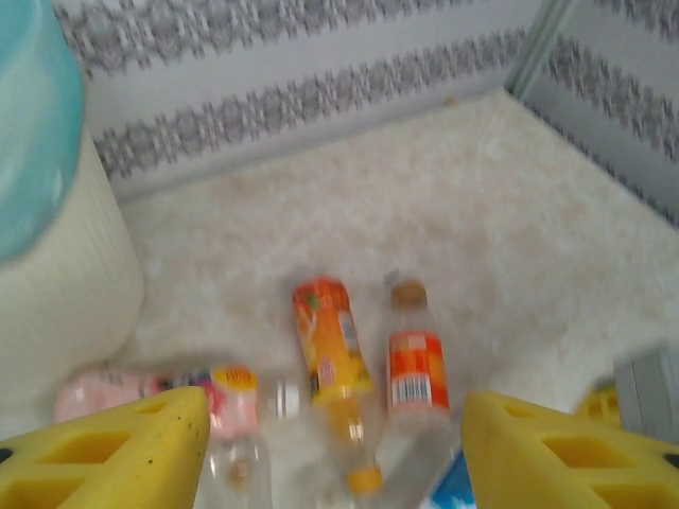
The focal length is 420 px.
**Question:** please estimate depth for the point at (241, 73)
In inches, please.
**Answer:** roughly 20 inches

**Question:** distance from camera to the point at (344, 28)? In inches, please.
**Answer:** roughly 21 inches

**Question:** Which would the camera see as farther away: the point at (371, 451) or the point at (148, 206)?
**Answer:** the point at (148, 206)

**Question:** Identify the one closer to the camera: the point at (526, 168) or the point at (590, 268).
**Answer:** the point at (590, 268)

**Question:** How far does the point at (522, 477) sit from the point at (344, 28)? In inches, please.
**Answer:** roughly 23 inches

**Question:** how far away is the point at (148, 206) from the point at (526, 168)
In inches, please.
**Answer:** roughly 23 inches

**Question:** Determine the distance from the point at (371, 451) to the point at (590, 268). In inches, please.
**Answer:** roughly 16 inches

